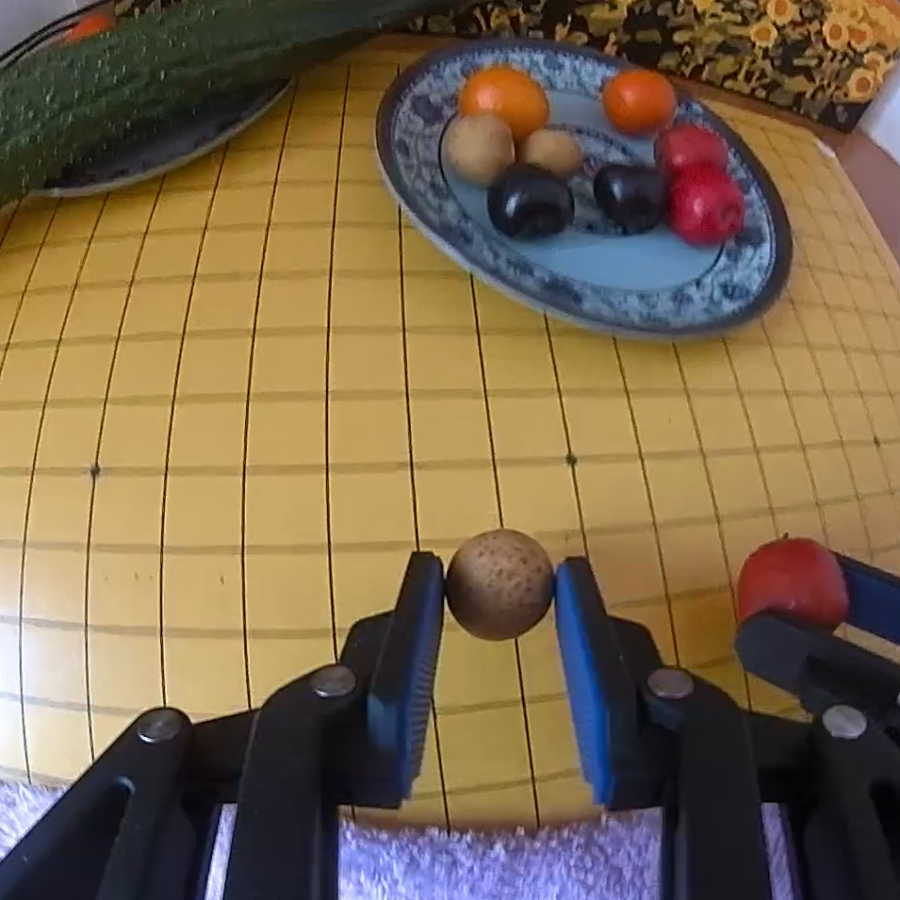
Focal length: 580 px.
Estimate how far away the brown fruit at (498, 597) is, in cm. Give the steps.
Actual span: about 2.4 cm
Endpoints: (496, 642), (502, 528)
Span in pixels = sqrt((502 - 496)^2 + (642 - 528)^2) = 114 px
Distance = focal length * actual span / span in pixels = 580 * 2.4 / 114 = 12.2 cm
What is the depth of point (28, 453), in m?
0.134
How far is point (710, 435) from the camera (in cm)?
18.6
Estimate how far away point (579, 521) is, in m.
0.164
